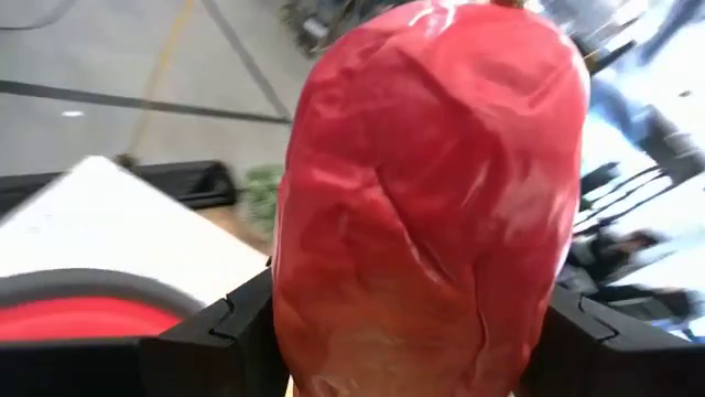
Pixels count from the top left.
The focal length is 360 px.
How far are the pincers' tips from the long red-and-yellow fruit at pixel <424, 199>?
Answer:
2 inches
